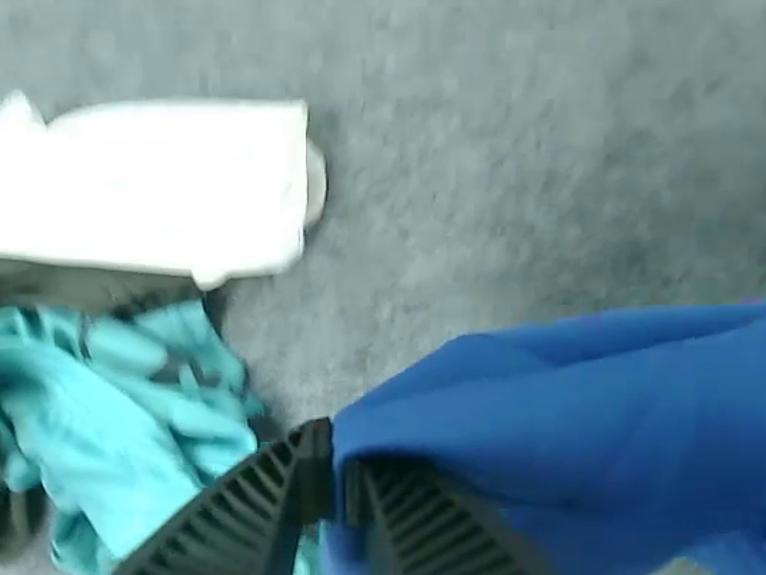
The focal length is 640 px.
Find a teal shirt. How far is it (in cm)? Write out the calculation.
Pixel: (119, 414)
Opposite edges: (3, 450), (199, 303)
Size in the image = √((199 − 3)² + (450 − 303)²) = 245 px
Real size ≈ 11.4 cm
Distance from the camera = focal length × real size / size in the image = 640 × 11.4 / 245 = 29.8 cm
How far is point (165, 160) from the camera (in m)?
0.298
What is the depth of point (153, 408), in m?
0.285
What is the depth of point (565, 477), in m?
0.125
